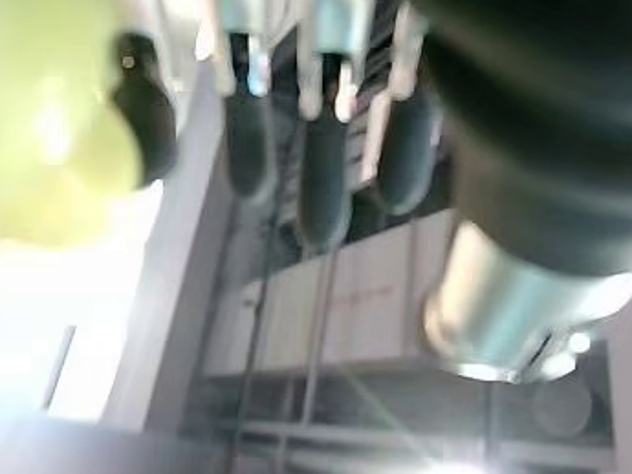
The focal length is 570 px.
Is pixel column 8, row 231 farther from the camera than pixel column 147, row 110, or is it the other way around?
Answer: Pixel column 147, row 110.
Is distance camera to pixel column 112, row 116 smaller than 3 centimeters? Return a boolean.
Answer: False
I want to know how far pixel column 68, row 229 is from the camera.
Answer: 6.3 centimeters.
what is distance of pixel column 466, row 37 to the camera
Answer: 5.7 centimeters.
distance camera pixel column 438, row 70
Answer: 6.8 centimeters.
